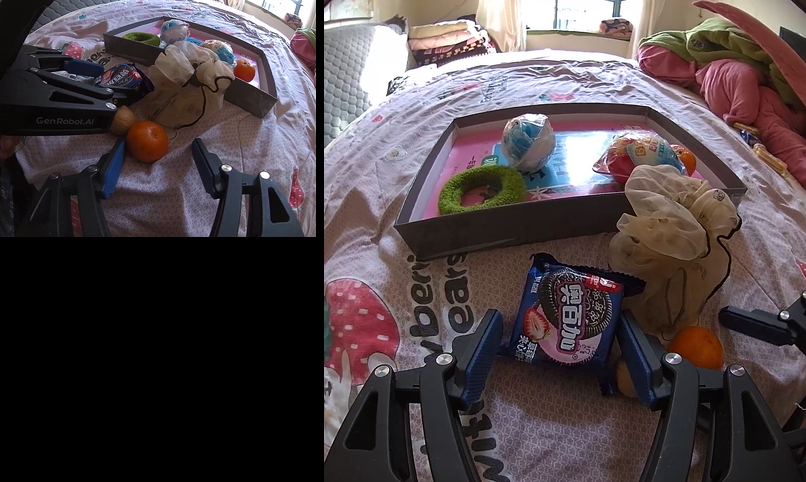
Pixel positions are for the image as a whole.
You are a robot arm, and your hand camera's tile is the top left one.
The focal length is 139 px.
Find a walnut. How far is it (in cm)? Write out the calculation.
Pixel: (124, 120)
Edges: (118, 135), (128, 108)
Size in pixels = √((128 - 118)² + (135 - 108)²) = 29 px
Actual size ≈ 2.7 cm
Depth = focal length · actual size / size in pixels = 139 · 2.7 / 29 = 12.9 cm
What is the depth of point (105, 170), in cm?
7.1
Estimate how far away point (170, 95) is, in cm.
13.6
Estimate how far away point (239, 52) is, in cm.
28.2
